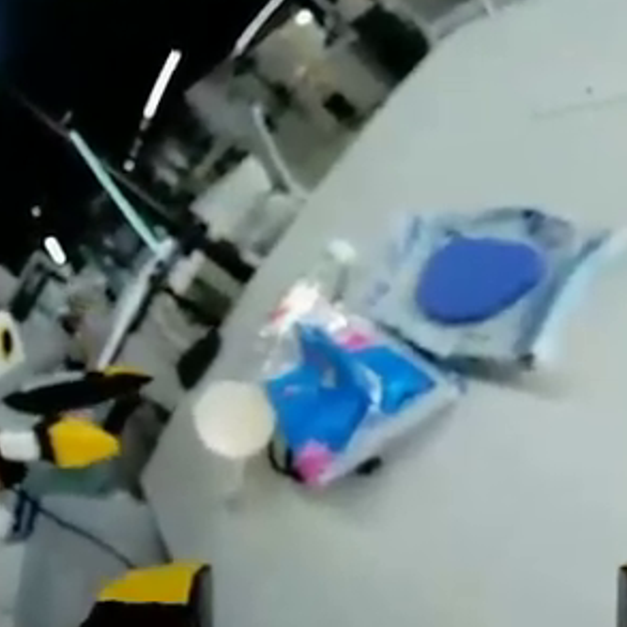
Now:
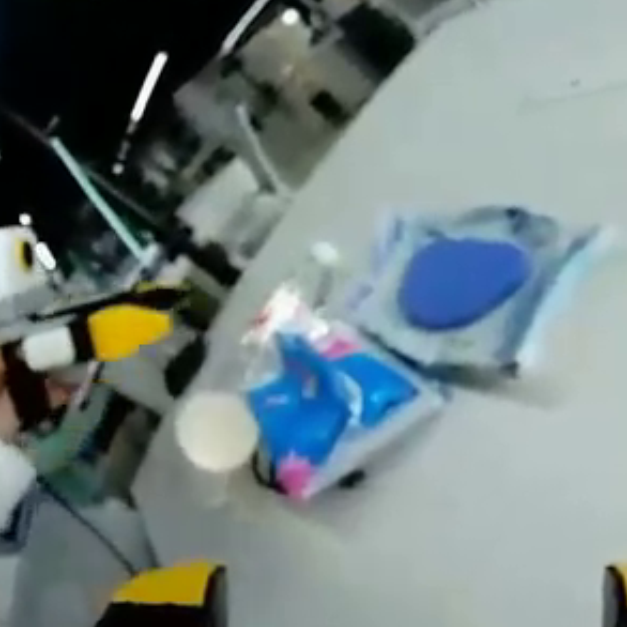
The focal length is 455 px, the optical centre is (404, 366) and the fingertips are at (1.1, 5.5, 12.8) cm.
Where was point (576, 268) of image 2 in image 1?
[590, 269]
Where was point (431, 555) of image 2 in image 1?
[446, 542]
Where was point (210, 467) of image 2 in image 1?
[227, 453]
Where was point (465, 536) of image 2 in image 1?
[480, 524]
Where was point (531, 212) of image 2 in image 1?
[546, 214]
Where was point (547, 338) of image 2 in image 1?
[562, 334]
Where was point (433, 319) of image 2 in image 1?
[450, 314]
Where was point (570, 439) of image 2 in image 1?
[583, 432]
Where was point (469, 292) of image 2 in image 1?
[486, 289]
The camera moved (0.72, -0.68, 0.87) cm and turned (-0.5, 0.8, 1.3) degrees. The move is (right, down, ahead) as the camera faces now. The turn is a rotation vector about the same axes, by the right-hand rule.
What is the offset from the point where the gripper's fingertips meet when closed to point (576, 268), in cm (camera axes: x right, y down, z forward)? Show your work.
Match in image 1: (590, 269)
Lens distortion: too large to triangulate
Depth by eye ~ 22.1 cm
Right of the camera ~ 8.9 cm
Down from the camera ~ -5.1 cm
From the fingertips = (right, down, depth) - fingertips = (8.9, -5.1, 22.1) - (1.1, 5.5, 12.8) = (7.8, -10.6, 9.3) cm
Between the fingers? no
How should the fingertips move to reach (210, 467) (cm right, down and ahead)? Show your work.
Match in image 1: (227, 453)
Lens distortion: too large to triangulate
Depth by eye ~ 29.6 cm
Right of the camera ~ -13.8 cm
Down from the camera ~ 7.2 cm
From the fingertips = (right, down, depth) - fingertips = (-13.8, 7.2, 29.6) - (1.1, 5.5, 12.8) = (-14.9, 1.7, 16.8) cm
Between the fingers? no
